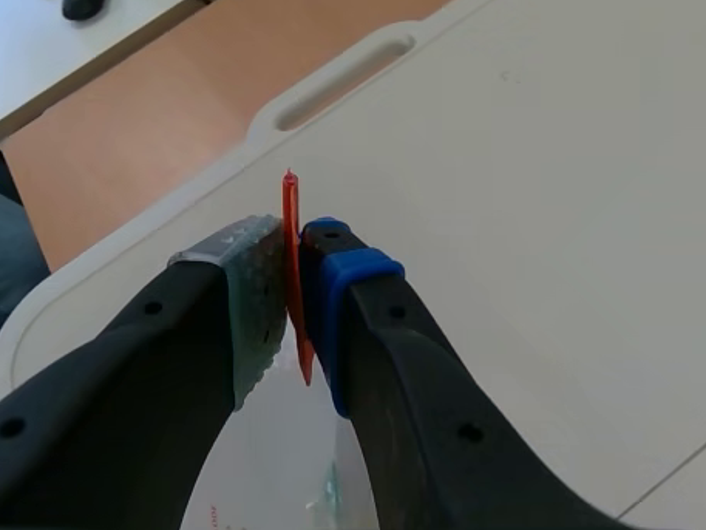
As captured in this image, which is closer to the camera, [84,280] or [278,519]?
[278,519]

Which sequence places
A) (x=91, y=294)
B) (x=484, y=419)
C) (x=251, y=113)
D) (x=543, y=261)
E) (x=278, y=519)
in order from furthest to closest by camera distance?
(x=251, y=113) → (x=91, y=294) → (x=543, y=261) → (x=278, y=519) → (x=484, y=419)

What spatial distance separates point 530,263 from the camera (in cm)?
28.9

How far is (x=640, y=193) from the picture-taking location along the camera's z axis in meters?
0.290

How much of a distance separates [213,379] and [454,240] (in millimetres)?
218

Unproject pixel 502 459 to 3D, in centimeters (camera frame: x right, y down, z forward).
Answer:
(1.5, 2.0, 6.3)

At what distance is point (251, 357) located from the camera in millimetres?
117

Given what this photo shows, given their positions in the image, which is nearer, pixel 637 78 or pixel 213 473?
pixel 213 473

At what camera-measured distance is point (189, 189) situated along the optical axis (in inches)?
13.99

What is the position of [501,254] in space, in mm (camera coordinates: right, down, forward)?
(72, -5, 295)

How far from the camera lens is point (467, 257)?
11.74 inches

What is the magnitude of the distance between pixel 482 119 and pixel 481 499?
0.980 feet

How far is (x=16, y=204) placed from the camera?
100.8cm

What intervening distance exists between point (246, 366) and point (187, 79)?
27.58 inches

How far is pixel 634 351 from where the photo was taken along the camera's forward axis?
260 millimetres

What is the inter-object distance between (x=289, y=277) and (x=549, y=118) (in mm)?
242

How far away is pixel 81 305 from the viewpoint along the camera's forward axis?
1.117ft

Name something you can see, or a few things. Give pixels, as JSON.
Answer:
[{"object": "orange handle", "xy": [292, 204]}]
